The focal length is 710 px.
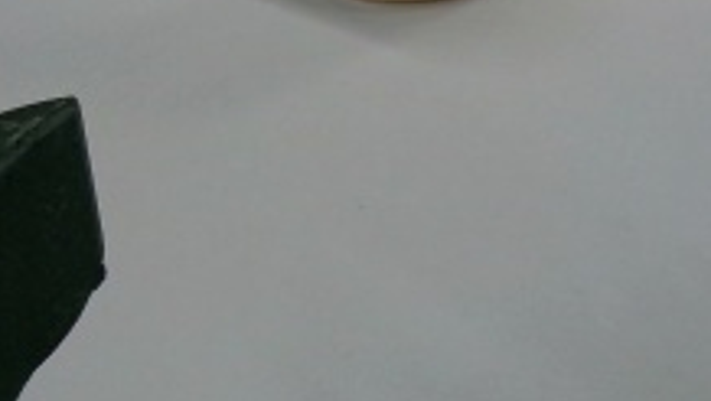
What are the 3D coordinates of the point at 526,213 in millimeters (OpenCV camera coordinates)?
(50, 4, 205)

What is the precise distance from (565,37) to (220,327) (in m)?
0.180

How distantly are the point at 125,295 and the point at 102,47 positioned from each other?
0.161 m

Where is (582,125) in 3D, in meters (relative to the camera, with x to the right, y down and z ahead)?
(0.077, -0.025, 0.234)

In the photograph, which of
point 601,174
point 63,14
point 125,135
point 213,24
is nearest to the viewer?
point 601,174

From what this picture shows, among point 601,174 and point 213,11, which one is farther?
point 213,11

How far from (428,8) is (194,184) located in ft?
0.468

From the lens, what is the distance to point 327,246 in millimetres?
206

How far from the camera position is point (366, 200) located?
21.9 centimetres

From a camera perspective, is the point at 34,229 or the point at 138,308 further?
the point at 138,308

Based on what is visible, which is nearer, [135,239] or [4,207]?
[4,207]

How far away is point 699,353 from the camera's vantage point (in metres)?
0.162

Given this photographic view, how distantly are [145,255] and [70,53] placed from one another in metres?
0.152

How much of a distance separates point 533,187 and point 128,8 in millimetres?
236

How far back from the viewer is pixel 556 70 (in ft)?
0.859

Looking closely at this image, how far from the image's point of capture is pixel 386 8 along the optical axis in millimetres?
320

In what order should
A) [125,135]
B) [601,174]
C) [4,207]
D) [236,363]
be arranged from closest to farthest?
[4,207]
[236,363]
[601,174]
[125,135]

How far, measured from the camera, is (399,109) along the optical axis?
0.836ft

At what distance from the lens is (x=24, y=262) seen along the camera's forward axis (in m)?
0.076

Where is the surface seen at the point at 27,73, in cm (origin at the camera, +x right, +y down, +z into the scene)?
(-14.2, -5.6, 31.2)

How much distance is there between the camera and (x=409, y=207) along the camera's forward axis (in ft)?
0.704

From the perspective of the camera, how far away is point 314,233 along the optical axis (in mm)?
211

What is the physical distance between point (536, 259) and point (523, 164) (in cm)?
4.1
